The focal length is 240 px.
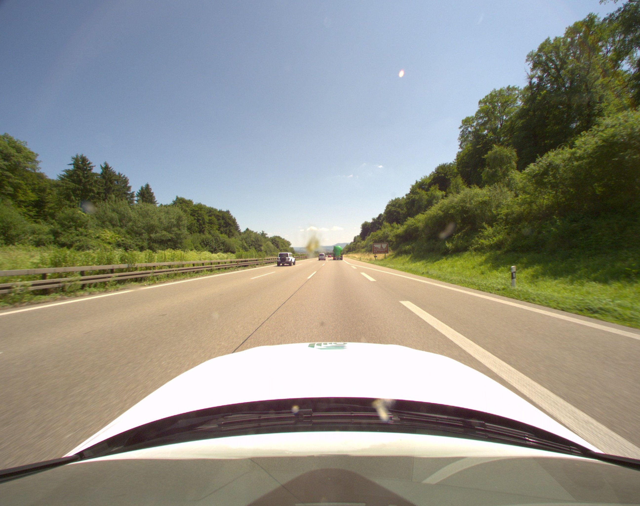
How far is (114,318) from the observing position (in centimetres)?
598

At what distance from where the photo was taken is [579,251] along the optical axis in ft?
36.4

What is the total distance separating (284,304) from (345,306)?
6.32ft

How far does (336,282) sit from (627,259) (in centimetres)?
1143

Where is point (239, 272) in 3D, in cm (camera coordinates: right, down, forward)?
(-796, 191, 2242)

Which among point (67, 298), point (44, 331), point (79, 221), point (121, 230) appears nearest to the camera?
point (44, 331)

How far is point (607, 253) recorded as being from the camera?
987cm

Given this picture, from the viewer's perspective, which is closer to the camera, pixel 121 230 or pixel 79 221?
pixel 79 221

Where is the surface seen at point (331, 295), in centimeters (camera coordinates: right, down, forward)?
(26, 160, 877)

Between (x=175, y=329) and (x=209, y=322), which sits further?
(x=209, y=322)

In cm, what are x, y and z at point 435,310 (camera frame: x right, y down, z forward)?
(289, 152, 622)

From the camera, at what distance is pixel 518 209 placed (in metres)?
18.3

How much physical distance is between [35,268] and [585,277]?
2059 cm

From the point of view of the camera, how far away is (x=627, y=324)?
192 inches

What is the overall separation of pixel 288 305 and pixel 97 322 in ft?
15.1

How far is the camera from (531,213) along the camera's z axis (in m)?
16.7

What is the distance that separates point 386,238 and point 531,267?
45.6 m

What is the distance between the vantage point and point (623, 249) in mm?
9442

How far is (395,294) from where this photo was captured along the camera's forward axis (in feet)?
28.8

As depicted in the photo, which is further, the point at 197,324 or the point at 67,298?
the point at 67,298

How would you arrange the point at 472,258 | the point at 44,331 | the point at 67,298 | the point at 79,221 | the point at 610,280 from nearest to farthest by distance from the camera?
the point at 44,331 < the point at 610,280 < the point at 67,298 < the point at 472,258 < the point at 79,221

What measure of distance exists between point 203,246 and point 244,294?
75.7 meters

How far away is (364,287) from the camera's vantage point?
1085 centimetres
